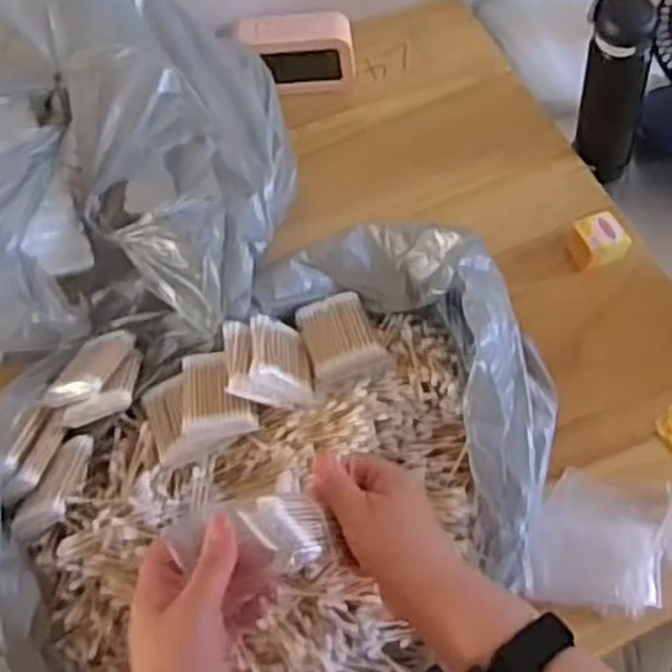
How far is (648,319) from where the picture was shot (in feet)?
2.699

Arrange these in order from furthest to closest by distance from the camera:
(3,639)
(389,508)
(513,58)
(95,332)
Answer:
(513,58) → (95,332) → (3,639) → (389,508)

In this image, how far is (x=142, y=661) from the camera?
51.2 centimetres

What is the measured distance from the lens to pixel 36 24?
0.808 m

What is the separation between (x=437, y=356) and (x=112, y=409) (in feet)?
0.878

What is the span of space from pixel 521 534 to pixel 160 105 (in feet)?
1.586

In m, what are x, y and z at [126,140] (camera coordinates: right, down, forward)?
(-0.179, -0.172, 0.787)

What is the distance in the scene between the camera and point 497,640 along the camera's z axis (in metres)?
0.487

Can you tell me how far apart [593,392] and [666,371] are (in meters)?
0.073

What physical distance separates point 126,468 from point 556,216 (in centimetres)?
48.5

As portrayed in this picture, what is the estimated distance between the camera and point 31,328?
74.3 cm

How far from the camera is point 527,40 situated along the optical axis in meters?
1.077

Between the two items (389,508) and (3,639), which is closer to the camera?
(389,508)

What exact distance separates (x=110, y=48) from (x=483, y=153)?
1.341ft

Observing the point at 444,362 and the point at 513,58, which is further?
the point at 513,58

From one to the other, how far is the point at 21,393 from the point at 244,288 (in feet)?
0.650

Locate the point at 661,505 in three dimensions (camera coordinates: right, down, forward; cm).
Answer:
(27.5, 14.2, 70.9)

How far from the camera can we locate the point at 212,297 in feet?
2.430

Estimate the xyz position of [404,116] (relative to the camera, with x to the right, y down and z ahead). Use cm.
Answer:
(8.4, -25.9, 101.5)

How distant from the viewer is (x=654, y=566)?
0.680 meters

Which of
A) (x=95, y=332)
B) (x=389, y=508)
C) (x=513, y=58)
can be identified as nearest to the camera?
(x=389, y=508)

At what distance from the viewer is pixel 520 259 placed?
866 mm
